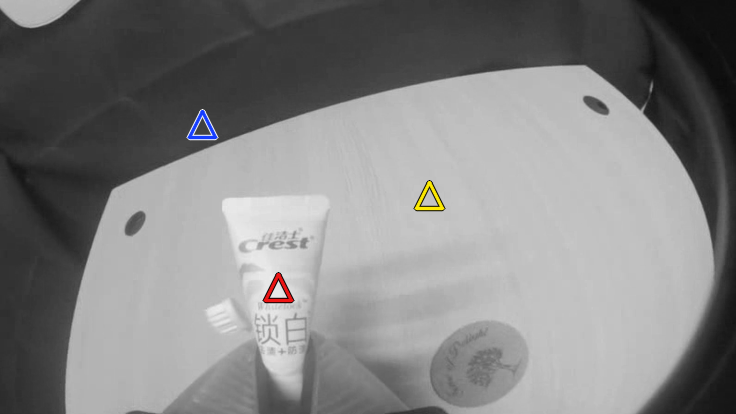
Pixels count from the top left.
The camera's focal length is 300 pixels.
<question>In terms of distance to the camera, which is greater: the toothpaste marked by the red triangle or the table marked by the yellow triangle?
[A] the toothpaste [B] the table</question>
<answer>B</answer>
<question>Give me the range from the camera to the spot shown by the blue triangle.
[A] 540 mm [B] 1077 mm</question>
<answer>A</answer>
